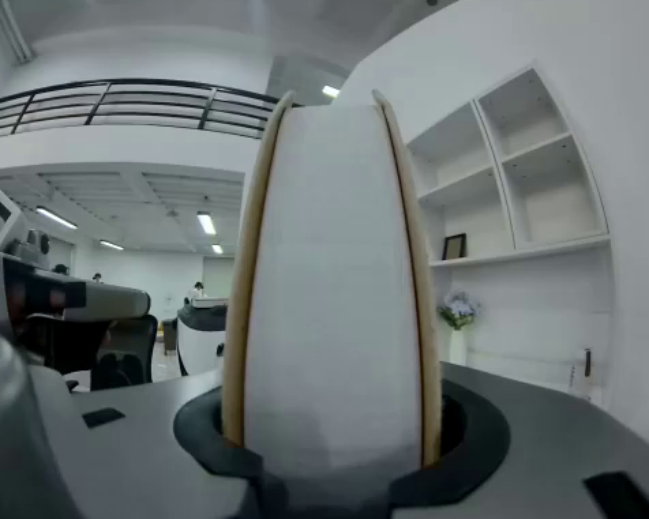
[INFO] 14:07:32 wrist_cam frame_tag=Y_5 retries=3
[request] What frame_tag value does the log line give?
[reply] The frame_tag is Y_5.
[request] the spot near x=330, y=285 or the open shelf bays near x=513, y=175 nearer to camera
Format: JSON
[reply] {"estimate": "spot near x=330, y=285"}
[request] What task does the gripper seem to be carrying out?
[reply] It seems to be handling a pale panel-like object with tan edges over a grey desk.
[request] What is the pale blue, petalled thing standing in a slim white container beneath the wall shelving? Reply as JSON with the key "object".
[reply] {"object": "flowers"}
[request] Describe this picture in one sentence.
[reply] A wide-angle view of a bright white office shows a tall pale object with tan edges close to the camera, with a grey desk, wall shelving, chairs and a railed upper level around it.
